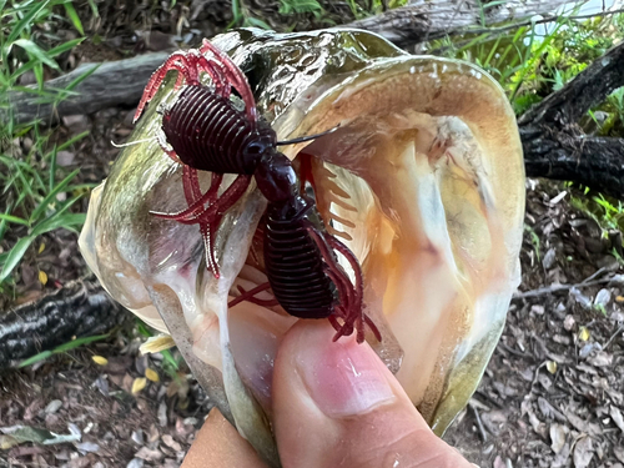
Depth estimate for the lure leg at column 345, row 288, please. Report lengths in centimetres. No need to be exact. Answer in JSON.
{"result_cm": 18}
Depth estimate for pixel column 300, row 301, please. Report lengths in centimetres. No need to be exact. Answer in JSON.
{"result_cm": 18}
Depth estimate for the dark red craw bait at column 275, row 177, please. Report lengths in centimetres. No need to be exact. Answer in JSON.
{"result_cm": 17}
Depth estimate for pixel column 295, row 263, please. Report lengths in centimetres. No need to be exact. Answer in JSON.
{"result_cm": 17}
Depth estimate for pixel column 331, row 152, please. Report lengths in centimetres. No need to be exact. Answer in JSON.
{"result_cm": 18}
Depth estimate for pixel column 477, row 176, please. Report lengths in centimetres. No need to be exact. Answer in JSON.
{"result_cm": 19}
